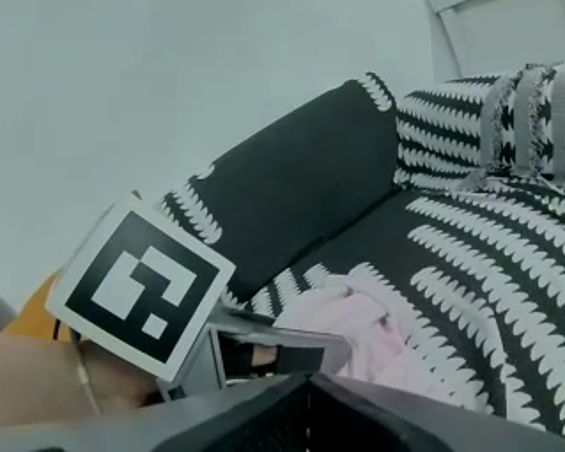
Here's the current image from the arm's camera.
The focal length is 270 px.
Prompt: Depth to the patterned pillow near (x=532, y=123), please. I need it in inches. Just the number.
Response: 11.8

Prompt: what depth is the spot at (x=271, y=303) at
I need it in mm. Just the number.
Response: 526

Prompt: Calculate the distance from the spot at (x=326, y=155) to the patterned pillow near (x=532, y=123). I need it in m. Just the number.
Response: 0.409

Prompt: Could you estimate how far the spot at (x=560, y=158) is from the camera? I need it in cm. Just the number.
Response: 27.9

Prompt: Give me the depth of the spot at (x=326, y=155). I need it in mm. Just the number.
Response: 594

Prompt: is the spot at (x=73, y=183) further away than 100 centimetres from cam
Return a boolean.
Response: False

